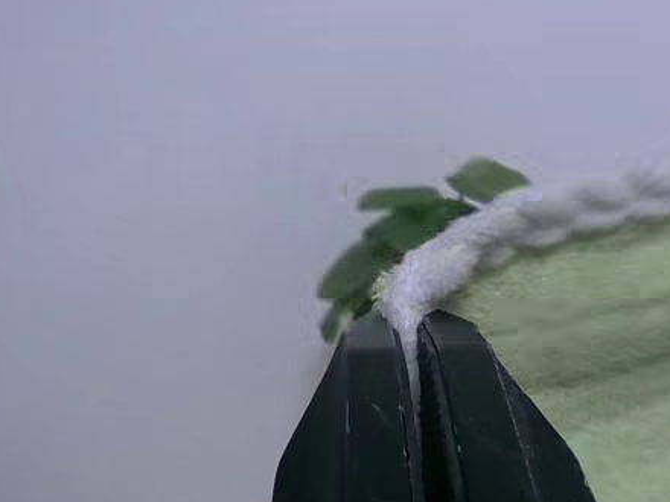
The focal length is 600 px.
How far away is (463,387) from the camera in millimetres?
73

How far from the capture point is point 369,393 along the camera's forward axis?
7.2 centimetres

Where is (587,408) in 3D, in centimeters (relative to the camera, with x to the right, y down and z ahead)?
(4.7, 3.0, 11.0)

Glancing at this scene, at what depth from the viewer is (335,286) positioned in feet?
1.606

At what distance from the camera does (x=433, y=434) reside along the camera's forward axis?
2.84 inches

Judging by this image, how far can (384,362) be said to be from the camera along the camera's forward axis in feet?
0.255

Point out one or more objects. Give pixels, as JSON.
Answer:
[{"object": "plant", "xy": [407, 221]}, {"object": "plain pale wall", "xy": [87, 137]}]

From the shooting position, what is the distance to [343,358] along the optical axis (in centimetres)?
8.0

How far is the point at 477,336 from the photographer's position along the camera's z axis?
0.085 metres

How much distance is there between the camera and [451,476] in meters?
0.064

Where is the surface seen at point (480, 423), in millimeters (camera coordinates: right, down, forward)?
(17, 20, 68)
